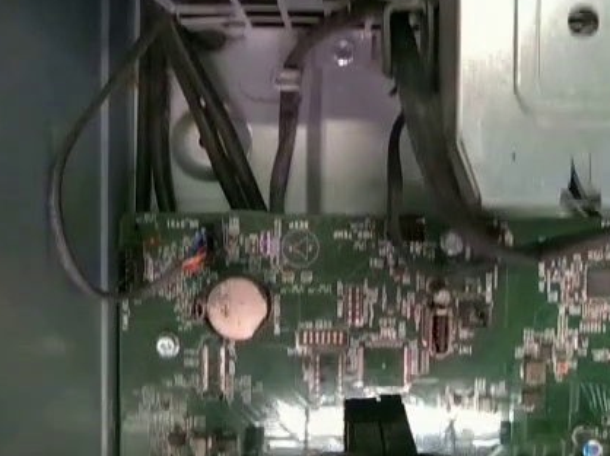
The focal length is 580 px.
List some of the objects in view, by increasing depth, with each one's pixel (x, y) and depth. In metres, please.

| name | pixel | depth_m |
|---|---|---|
| silver coin cell battery | [237, 306] | 0.187 |
| black cable | [222, 124] | 0.198 |
| black cable | [222, 166] | 0.200 |
| black cable | [165, 193] | 0.204 |
| black cable | [143, 165] | 0.204 |

